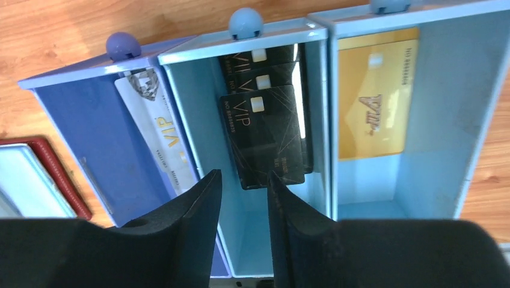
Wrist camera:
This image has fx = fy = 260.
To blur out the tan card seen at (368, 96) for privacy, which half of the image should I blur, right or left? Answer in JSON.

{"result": "right"}

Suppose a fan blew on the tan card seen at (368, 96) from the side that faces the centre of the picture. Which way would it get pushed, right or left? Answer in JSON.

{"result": "right"}

